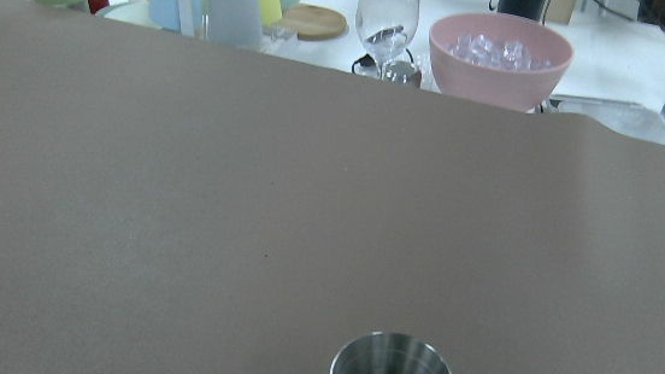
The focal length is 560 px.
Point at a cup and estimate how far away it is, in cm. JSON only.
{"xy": [234, 1], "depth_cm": 71.7}
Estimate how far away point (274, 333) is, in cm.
37.3
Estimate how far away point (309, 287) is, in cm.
40.5
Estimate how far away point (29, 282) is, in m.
0.392
